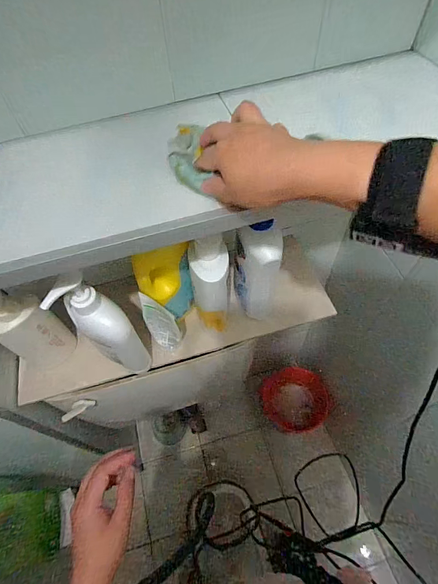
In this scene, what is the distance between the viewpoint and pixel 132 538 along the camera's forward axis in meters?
0.758

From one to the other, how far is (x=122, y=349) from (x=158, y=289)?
0.108 metres

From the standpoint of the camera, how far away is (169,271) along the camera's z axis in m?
0.530

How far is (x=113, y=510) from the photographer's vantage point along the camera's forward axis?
380mm

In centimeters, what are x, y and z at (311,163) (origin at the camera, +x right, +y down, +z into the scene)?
(6.3, -8.8, 22.8)

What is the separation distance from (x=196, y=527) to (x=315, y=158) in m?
0.879

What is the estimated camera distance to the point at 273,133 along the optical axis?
10.30 inches

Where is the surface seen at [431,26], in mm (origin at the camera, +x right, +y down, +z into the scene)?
(289, -362, 449)

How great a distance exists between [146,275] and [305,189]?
336 millimetres

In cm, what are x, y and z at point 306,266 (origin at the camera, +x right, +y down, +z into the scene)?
(18.3, -5.6, 70.7)

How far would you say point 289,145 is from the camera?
0.248m

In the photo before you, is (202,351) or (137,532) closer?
(202,351)

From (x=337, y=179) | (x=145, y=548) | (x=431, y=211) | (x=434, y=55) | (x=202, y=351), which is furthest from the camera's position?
(x=145, y=548)

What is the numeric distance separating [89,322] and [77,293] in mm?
54

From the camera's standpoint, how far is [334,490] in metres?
0.786

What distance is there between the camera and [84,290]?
17.14 inches

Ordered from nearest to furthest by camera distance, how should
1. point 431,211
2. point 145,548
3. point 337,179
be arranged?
point 431,211 → point 337,179 → point 145,548

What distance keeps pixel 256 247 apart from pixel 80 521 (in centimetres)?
38.7

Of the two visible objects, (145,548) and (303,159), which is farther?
(145,548)

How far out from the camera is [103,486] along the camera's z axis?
377 millimetres

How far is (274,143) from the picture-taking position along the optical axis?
25.4cm

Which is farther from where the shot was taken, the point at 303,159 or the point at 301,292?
the point at 301,292

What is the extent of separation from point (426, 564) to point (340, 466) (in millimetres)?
238
